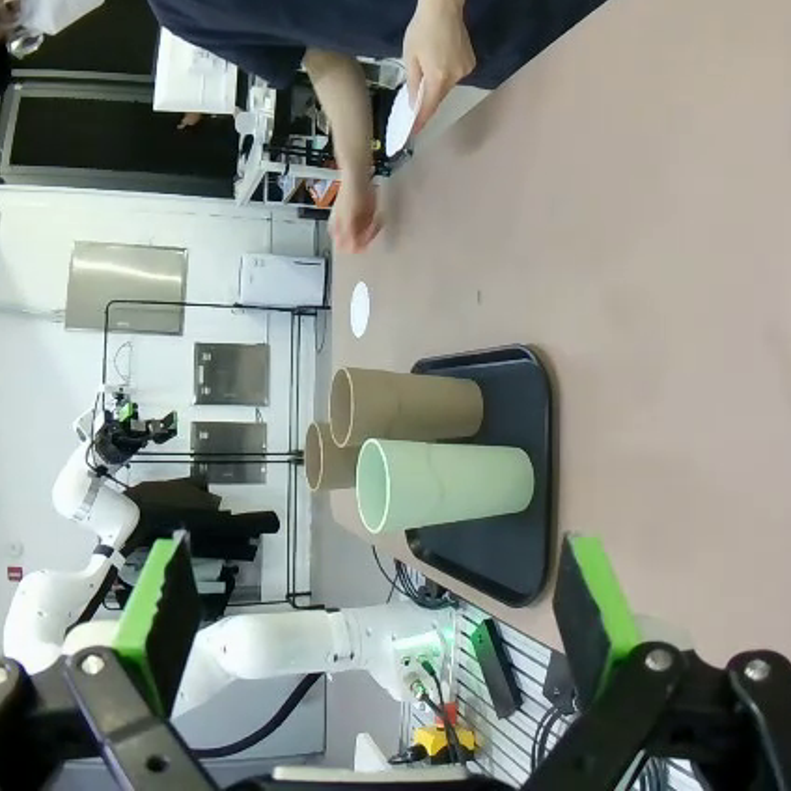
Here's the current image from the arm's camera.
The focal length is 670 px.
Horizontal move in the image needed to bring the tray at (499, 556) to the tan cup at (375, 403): left.
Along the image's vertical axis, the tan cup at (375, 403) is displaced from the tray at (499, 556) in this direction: up.
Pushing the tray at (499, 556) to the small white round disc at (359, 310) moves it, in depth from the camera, farther
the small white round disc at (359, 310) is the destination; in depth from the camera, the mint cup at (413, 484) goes farther
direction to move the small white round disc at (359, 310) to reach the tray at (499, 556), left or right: right
